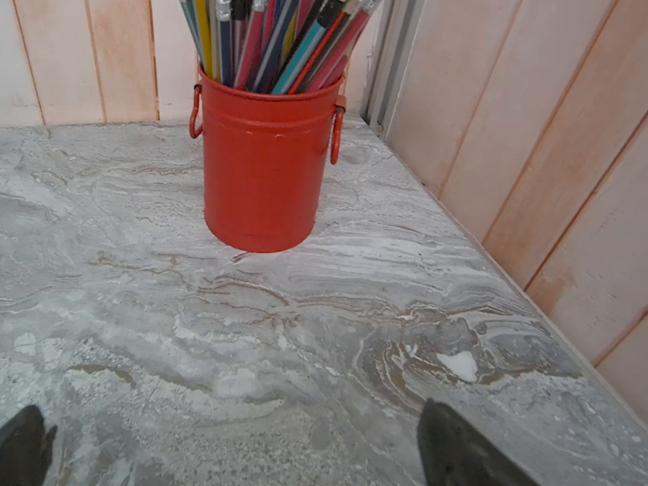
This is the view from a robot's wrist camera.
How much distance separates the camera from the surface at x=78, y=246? It's 25.8 cm away.
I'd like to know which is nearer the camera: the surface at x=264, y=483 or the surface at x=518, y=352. The surface at x=264, y=483 sits closer.
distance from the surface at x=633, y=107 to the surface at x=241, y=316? 27.4 cm or so.
